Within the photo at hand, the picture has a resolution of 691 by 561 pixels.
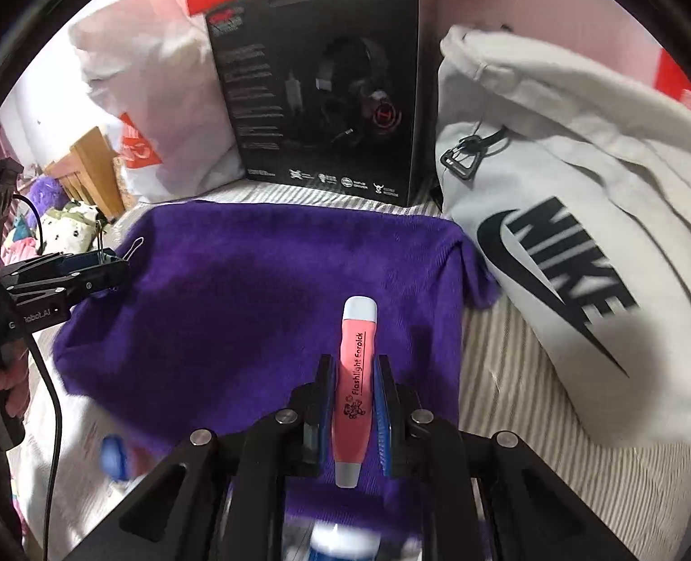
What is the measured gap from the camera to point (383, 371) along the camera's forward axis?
0.099 metres

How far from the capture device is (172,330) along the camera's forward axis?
19.9 cm

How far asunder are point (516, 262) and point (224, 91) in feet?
1.061

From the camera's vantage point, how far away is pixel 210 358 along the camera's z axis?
183 millimetres

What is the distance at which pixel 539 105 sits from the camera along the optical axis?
114 mm

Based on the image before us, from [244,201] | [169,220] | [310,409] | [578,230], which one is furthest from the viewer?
[244,201]

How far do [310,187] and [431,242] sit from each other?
170 millimetres

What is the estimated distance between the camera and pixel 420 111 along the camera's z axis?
0.643 feet

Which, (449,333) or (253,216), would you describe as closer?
(449,333)

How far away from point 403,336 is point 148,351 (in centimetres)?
21.1

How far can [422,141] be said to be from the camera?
22.4 cm

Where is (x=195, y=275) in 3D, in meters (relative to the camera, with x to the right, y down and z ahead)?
(-0.142, -0.006, 0.235)

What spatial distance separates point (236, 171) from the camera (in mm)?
327

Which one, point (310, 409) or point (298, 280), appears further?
point (298, 280)

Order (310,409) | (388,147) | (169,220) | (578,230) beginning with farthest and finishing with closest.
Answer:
1. (169,220)
2. (388,147)
3. (578,230)
4. (310,409)

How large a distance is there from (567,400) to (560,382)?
0.016 metres

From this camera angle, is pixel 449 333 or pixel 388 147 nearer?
pixel 449 333

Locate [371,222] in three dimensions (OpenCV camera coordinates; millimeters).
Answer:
(20, -46, 214)

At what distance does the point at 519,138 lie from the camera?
153 millimetres

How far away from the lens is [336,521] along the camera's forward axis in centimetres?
10.8

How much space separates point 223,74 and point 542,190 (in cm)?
31.1

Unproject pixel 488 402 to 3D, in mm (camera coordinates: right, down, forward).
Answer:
(95, 80, 153)

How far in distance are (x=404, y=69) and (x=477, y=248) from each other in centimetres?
15.4
